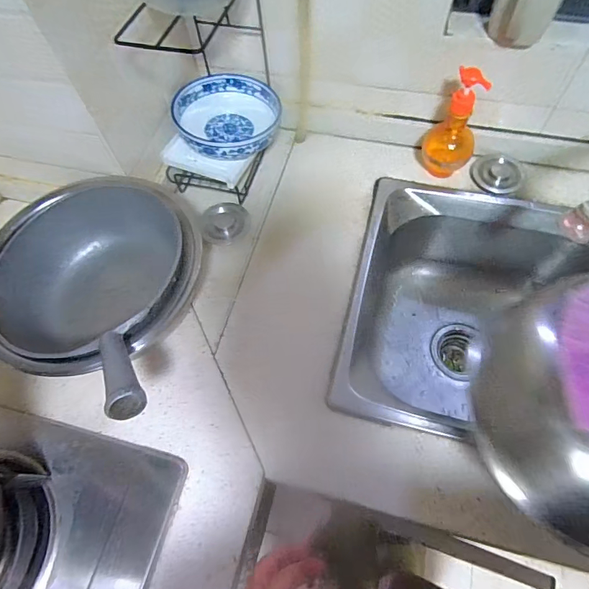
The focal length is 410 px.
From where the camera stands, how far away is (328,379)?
545 millimetres

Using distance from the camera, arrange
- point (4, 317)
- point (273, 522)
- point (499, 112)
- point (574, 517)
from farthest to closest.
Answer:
point (273, 522) > point (499, 112) > point (4, 317) > point (574, 517)

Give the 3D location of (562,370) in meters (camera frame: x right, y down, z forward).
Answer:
(0.218, 0.062, 0.331)

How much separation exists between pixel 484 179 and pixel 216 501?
639 mm

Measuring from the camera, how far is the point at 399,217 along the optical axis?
2.227 feet

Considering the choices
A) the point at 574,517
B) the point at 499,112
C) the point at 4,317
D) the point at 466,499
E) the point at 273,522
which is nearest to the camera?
the point at 574,517

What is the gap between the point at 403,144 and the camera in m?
0.740

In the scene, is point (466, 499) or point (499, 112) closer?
point (466, 499)

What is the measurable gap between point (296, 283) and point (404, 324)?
277mm

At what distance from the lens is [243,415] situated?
20.80 inches

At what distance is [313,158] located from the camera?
2.443 feet

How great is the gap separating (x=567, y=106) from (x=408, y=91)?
24.2 cm

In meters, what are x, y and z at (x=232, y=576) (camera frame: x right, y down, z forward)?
(-0.068, 0.312, 0.449)

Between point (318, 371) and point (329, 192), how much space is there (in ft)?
1.061

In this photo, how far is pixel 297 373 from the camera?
21.85 inches

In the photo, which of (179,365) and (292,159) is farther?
(292,159)

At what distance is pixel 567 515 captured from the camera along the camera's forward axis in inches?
13.33

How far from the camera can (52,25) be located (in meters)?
0.432

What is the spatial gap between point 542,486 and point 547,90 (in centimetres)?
56.8

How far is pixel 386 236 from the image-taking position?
670 millimetres

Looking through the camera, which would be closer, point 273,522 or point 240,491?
point 240,491

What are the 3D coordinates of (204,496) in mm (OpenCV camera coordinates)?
(-108, 243, 489)

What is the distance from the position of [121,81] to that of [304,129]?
1.047 ft
